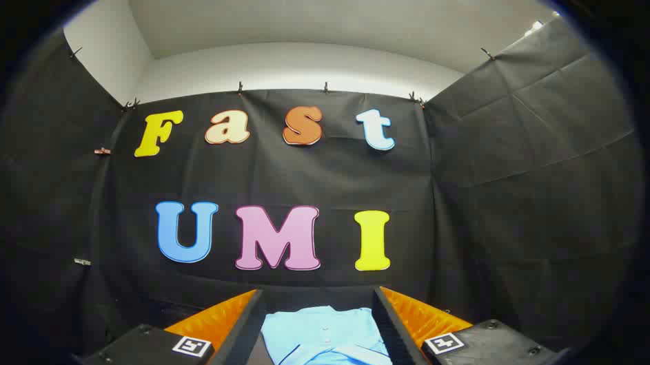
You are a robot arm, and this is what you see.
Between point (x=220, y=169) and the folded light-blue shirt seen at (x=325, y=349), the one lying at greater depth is point (x=220, y=169).
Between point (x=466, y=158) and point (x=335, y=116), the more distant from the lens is point (x=335, y=116).
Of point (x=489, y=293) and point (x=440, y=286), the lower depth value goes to point (x=489, y=293).
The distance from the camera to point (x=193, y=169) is 94.9 cm.
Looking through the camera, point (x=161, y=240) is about 79.6 cm away.
